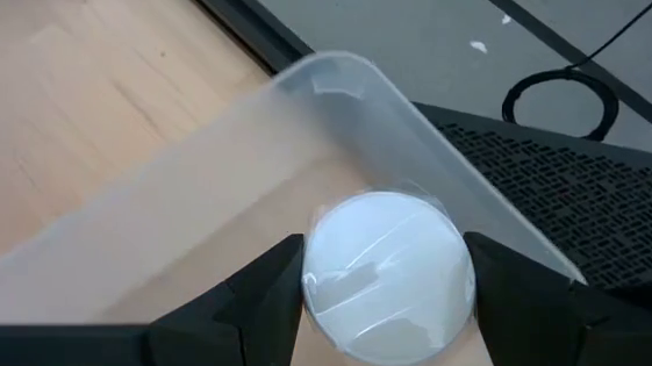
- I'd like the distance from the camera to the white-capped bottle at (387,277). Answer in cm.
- roughly 9.5 centimetres
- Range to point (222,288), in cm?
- roughly 7.2 centimetres
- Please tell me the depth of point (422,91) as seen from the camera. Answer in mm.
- roughly 1166 millimetres
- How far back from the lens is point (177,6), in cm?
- roughly 22.3 centimetres
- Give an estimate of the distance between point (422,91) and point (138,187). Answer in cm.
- roughly 109.7 centimetres
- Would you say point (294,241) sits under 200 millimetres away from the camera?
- yes
